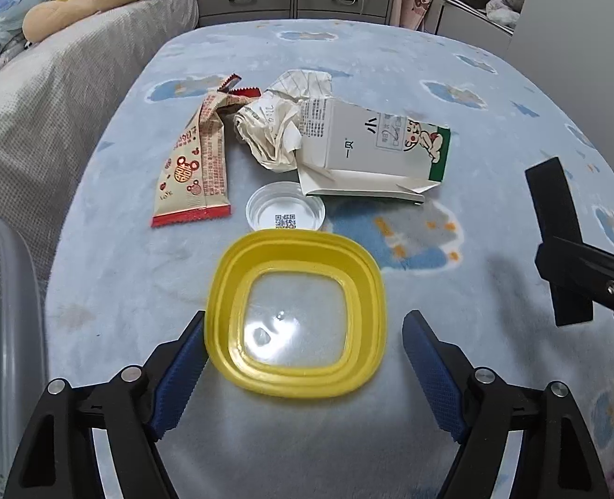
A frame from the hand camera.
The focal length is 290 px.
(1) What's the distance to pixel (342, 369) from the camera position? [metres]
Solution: Approx. 0.11 metres
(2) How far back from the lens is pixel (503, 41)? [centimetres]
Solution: Approx. 61 centimetres
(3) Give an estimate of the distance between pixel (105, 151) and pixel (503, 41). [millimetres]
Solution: Approx. 1137 millimetres
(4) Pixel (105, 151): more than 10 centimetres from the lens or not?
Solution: Yes
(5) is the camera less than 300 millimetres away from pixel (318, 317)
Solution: Yes
